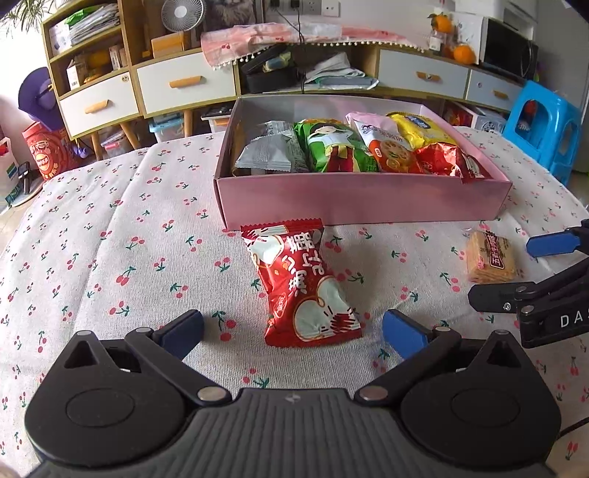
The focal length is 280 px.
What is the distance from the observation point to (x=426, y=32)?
0.849 meters

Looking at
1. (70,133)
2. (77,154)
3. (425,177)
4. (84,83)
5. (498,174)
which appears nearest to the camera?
(425,177)

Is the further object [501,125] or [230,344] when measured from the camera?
[501,125]

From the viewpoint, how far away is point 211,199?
22.8cm

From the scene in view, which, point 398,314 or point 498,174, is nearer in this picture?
point 398,314

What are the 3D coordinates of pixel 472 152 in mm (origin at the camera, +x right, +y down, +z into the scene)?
(191, -103, 231)

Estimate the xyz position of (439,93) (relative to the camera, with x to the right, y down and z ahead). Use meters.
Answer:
(0.650, -0.688, 0.933)

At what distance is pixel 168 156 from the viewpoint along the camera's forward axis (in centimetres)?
29.1

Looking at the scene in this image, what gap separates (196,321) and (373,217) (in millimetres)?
143

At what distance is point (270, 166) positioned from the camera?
0.596ft

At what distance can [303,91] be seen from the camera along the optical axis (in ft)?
2.858

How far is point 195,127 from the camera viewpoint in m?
1.008

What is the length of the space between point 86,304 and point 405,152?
26.7 cm

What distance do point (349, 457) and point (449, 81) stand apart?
4.380 feet

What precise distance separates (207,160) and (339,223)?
0.167 m

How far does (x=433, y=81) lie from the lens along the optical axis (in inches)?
35.03

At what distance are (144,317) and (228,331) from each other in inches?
2.21

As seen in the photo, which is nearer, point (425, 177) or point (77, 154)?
point (425, 177)

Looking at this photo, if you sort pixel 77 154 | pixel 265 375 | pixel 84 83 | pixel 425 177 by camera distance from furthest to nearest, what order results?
1. pixel 77 154
2. pixel 84 83
3. pixel 425 177
4. pixel 265 375

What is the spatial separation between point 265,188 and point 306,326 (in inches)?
3.53

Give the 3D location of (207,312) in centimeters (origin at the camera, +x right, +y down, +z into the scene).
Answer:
(-4.9, 3.6, 15.1)

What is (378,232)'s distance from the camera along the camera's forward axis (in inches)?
7.79

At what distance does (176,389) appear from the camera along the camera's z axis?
0.199ft
